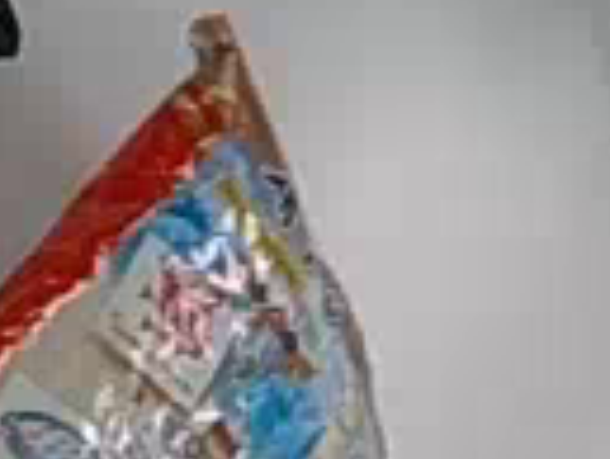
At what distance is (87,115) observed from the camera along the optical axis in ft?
1.078

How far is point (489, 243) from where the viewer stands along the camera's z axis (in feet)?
1.510

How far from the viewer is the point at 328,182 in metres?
0.396

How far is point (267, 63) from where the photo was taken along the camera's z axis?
37.6 centimetres

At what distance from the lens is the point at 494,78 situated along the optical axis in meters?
0.461

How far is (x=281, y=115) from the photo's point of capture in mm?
380

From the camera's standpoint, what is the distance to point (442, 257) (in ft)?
1.440

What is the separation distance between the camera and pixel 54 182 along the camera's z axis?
1.053ft

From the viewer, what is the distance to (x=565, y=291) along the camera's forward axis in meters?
0.501
